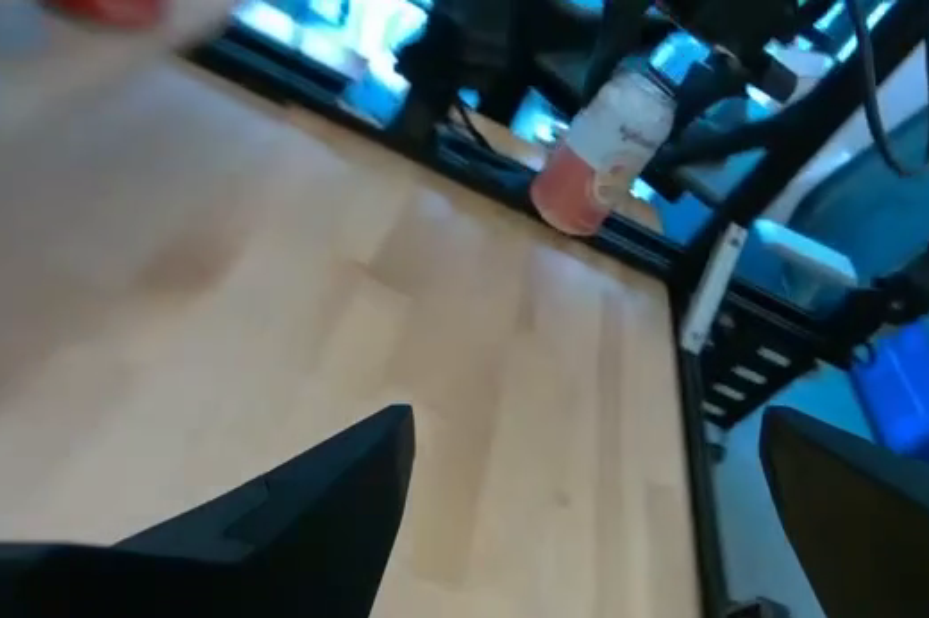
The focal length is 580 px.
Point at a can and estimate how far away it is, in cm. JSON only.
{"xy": [620, 127], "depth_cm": 42.4}
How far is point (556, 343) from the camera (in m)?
0.558
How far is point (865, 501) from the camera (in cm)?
7.7
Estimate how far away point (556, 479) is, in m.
0.454
